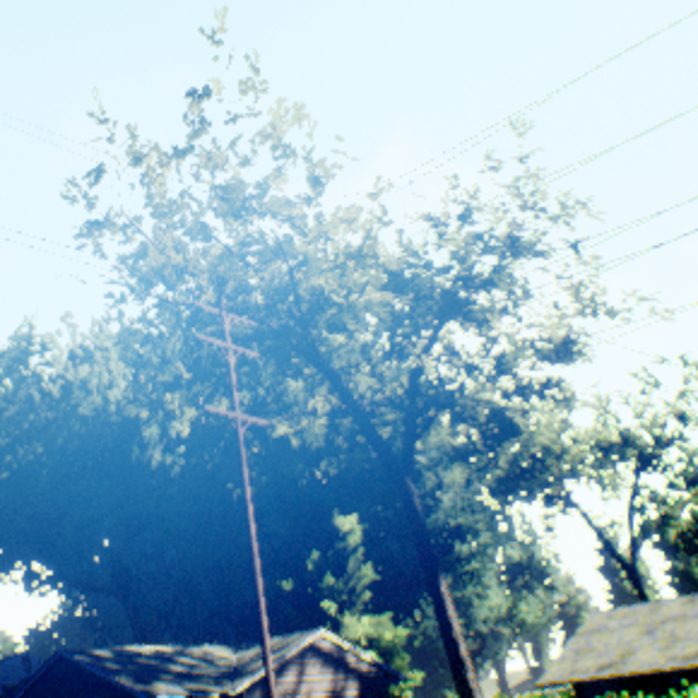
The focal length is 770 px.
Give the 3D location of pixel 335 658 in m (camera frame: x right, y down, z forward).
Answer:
(-1.23, 14.40, 39.80)

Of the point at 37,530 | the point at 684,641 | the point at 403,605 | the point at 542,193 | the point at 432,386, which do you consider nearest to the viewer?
the point at 684,641

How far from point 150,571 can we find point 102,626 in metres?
16.6

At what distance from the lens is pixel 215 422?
185ft

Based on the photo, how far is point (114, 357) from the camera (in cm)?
6144

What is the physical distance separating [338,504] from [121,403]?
18932 millimetres

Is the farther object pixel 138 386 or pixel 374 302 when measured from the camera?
pixel 138 386

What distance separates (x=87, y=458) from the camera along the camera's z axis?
2364 inches

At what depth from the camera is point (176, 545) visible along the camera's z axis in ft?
196

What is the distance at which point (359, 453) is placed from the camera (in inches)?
2423

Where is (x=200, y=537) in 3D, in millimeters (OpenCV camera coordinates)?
(-10786, 12945, 54892)

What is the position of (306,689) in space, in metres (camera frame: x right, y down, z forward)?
(-2.44, 14.96, 37.43)

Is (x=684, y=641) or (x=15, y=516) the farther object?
(x=15, y=516)

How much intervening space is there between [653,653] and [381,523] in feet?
126

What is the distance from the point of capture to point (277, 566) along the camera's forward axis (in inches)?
2339

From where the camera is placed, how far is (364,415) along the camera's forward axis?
33.9m

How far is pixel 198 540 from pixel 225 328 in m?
40.0

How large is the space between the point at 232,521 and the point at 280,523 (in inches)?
144

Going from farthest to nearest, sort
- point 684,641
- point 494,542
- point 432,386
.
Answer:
point 494,542, point 432,386, point 684,641

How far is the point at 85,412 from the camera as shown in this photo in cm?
6208

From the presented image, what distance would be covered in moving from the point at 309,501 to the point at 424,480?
1150 cm

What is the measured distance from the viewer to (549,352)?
35.3 metres

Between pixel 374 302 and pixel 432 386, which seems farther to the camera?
pixel 432 386
